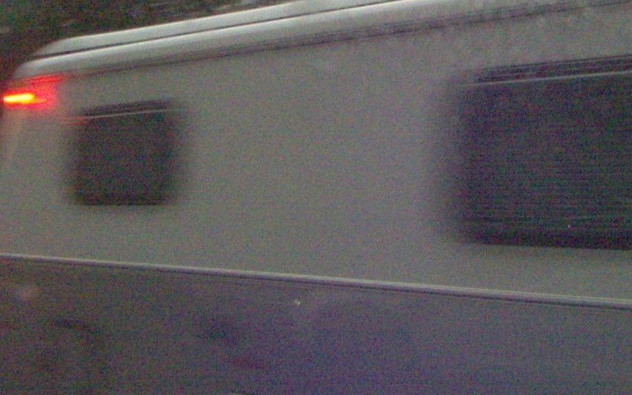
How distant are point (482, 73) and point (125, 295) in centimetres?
179

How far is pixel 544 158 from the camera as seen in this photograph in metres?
2.09

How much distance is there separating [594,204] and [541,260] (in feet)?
0.71

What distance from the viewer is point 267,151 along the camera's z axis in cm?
279

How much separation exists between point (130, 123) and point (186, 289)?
0.78 m

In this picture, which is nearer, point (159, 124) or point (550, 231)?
point (550, 231)

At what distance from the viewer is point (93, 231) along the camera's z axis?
3.33 meters

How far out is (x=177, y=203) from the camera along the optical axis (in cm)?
302

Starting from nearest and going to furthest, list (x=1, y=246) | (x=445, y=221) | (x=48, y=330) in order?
(x=445, y=221)
(x=1, y=246)
(x=48, y=330)

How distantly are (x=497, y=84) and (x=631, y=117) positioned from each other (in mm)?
427

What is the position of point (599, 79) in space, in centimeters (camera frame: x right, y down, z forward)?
(81, -32, 201)

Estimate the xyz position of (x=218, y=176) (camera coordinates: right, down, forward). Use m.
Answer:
(-0.38, -0.08, 2.92)

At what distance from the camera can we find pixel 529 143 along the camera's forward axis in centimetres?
212

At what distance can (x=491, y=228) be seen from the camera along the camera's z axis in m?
2.17

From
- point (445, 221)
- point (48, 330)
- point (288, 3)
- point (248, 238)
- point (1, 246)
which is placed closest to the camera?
point (445, 221)

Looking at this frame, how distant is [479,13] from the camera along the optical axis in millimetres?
2212

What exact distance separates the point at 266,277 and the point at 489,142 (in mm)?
947

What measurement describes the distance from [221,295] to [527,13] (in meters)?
1.47

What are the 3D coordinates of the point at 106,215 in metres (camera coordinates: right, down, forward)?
(-0.89, 0.07, 3.28)

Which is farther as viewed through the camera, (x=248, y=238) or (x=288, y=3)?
(x=288, y=3)

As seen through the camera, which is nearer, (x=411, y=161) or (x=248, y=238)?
(x=411, y=161)

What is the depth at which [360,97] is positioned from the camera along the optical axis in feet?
8.21

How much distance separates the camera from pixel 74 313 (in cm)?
345
